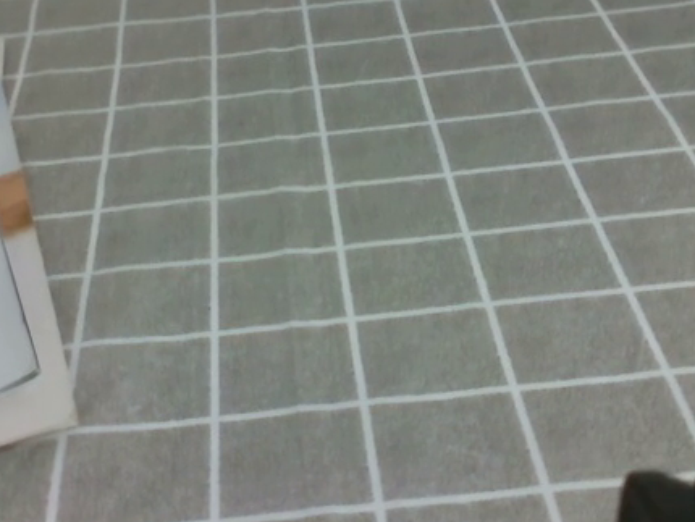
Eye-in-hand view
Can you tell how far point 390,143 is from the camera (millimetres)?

428

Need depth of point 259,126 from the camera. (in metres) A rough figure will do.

0.44

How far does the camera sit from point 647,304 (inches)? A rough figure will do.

14

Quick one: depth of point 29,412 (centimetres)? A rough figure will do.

31

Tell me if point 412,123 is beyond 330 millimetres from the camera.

yes

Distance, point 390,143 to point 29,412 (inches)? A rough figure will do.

8

